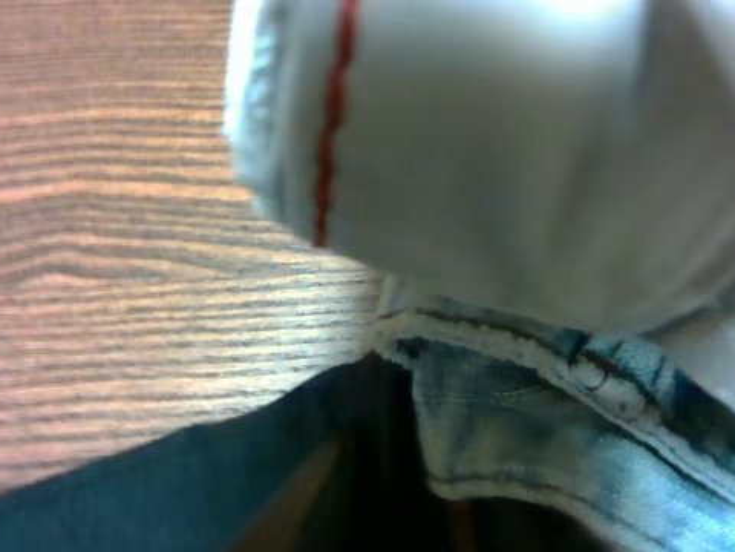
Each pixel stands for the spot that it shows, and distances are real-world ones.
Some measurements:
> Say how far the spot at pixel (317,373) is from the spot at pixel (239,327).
2.1cm
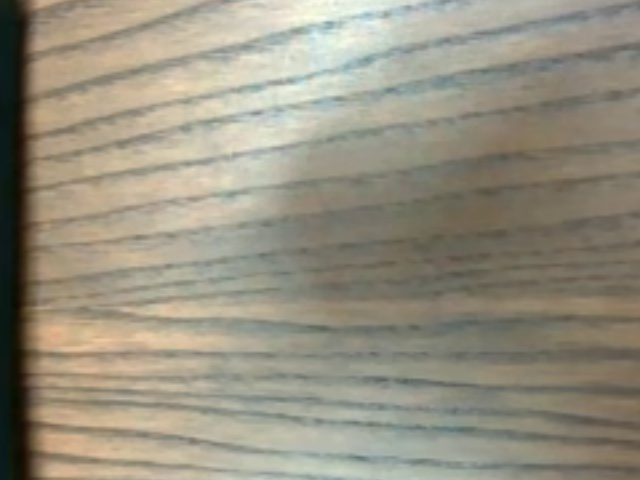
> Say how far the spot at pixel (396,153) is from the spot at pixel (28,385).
12.2cm
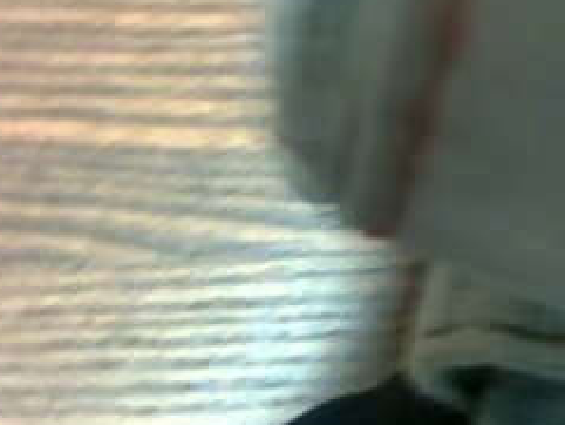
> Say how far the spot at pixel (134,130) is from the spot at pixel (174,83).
1.0cm
